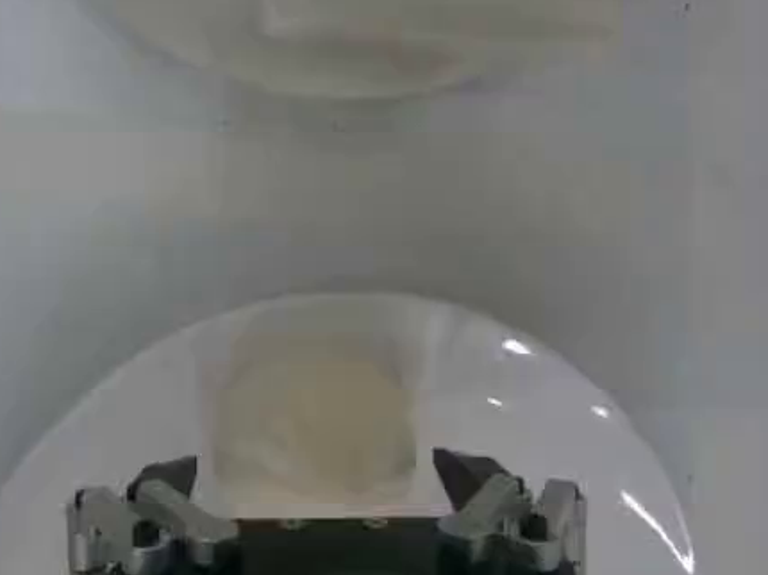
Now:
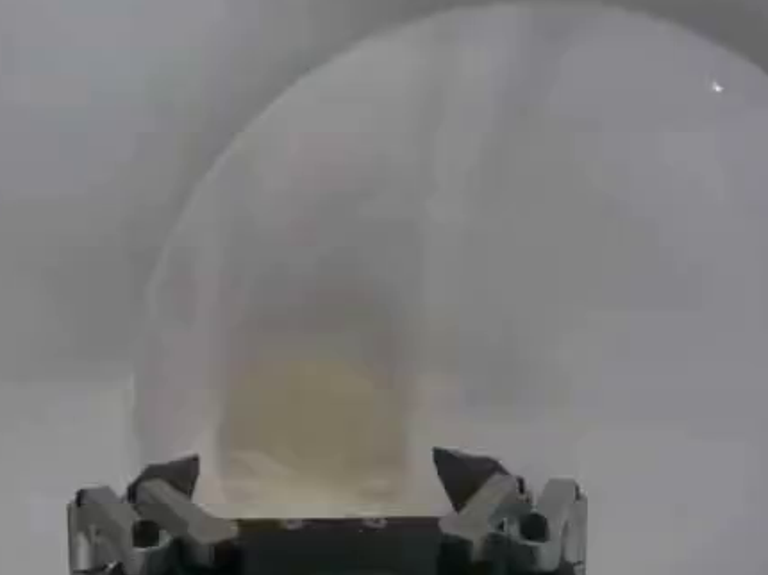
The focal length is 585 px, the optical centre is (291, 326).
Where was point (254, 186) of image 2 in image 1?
[73, 468]
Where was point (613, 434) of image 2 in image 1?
out of view
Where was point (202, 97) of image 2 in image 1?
[29, 365]
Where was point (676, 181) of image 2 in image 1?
[487, 438]
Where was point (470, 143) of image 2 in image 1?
[290, 415]
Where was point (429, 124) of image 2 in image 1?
[249, 400]
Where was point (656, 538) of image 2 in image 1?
out of view
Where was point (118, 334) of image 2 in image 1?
out of view
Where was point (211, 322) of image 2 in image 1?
out of view
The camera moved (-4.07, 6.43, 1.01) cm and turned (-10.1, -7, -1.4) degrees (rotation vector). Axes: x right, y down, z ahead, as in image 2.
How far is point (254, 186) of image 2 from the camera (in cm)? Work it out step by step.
In image 1: (73, 468)
Lens distortion: small
Corrected for the turn = (73, 468) rotated by (10.1, 7, 1.4) degrees = (154, 355)
Shift in y = 355 - 186 = 169 px
Pixels from centre = 355 - 326 = 29 px
Depth = (focal length · move down - pixels from centre · move ahead) / shift = (585 · 6.43 - 29 · 1.01) / 169 = (3761.55 - 29.29) / 169 = 3732.26 / 169 = 22.1 cm
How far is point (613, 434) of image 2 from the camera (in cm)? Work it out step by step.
In image 1: out of view, so can't triangulate
Depth by eye ≈ 25.3 cm
